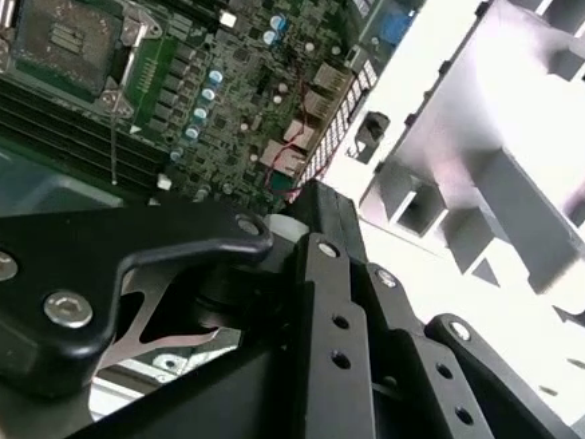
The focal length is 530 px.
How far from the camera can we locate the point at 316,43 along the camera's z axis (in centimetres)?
32.5

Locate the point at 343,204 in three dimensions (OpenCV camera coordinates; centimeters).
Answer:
(1.5, -0.4, 15.8)

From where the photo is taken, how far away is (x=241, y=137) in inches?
14.00

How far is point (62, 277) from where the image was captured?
7.7cm

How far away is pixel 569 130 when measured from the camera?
1.196 feet

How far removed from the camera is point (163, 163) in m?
0.36

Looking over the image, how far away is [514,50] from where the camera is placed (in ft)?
1.12

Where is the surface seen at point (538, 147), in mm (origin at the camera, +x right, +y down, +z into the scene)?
(169, -49, 371)

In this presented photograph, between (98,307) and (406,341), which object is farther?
(406,341)

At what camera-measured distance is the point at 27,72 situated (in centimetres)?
33.6

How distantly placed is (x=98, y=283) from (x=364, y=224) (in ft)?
1.12

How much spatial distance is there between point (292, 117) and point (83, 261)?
25.6 centimetres

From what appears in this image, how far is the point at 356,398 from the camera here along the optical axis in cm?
7.5

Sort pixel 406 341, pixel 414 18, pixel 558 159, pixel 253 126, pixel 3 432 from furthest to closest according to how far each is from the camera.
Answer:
pixel 558 159
pixel 253 126
pixel 414 18
pixel 406 341
pixel 3 432

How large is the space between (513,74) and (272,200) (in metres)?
0.18

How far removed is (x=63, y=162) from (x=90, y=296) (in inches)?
12.67

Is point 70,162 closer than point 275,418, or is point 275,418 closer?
point 275,418

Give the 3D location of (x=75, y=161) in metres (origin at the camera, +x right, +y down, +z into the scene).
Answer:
(-0.150, -0.040, 0.365)

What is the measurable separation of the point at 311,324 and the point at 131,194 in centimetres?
31.4

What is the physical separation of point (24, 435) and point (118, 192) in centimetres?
32.9

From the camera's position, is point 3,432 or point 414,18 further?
point 414,18

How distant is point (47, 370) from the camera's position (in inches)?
2.61

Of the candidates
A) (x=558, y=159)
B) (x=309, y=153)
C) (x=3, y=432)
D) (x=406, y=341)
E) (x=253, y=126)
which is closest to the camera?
(x=3, y=432)
